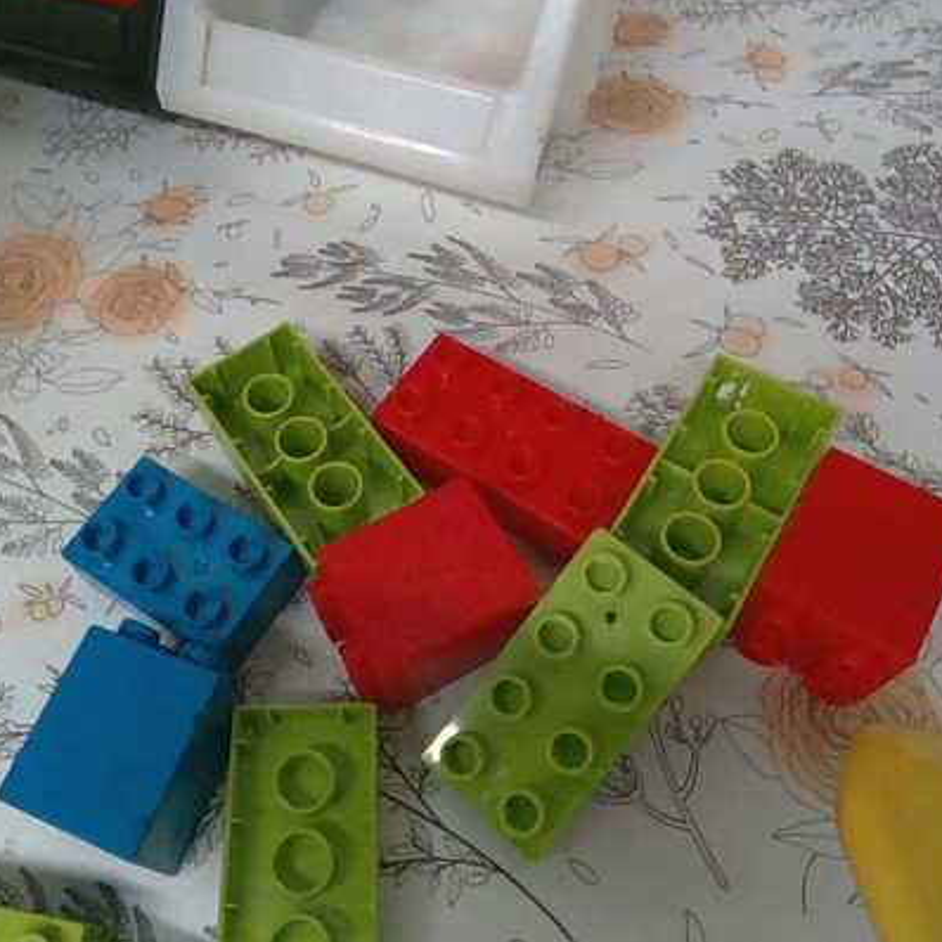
[request] With left and right reversed by mistake, which of the blue brick at pixel x=119, y=768 or the green lego at pixel x=604, y=649 would be picked as 'the one on the left'?
[reply] The green lego
[request] If the gripper pushed the blue brick at pixel x=119, y=768 sideways away from itself, which way would the blue brick at pixel x=119, y=768 slide, left or right, from the camera's view?
[reply] Left
[request] Which is horizontally closer to the right edge of the image, the green lego at pixel x=604, y=649 or the red block at pixel x=424, y=590?
[reply] The green lego
[request] Suppose the image is mirrored top-to-bottom; is the red block at pixel x=424, y=590 then positioned lower in it than the blue brick at pixel x=119, y=768?
[reply] Yes
